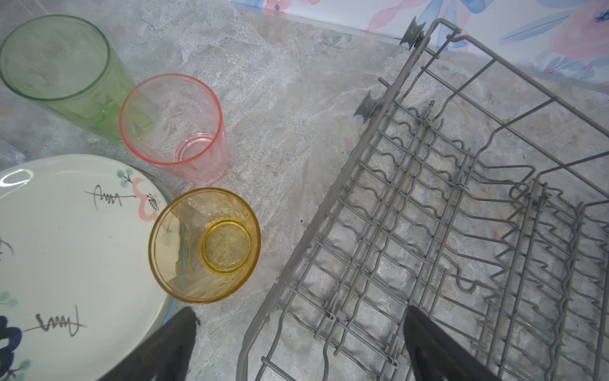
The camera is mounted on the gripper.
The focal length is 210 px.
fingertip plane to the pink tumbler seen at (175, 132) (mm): 217
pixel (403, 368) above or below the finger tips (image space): below
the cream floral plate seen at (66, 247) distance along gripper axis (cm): 10
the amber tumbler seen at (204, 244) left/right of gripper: left
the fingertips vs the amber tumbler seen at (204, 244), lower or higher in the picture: lower
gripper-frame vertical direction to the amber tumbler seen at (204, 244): down
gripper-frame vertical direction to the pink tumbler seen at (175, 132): up
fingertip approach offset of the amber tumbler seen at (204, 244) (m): 0.14
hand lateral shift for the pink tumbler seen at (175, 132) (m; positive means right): -0.15
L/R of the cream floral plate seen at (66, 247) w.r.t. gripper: left
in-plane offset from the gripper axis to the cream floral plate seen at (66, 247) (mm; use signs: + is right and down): (-223, 46)
